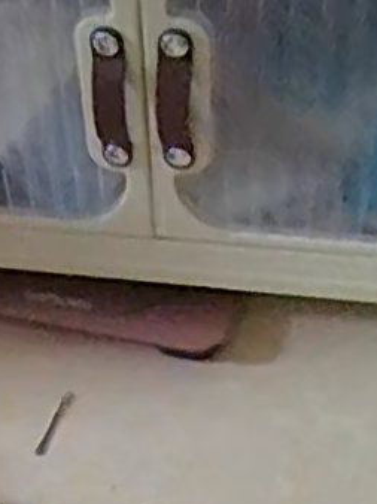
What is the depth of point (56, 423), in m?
0.64
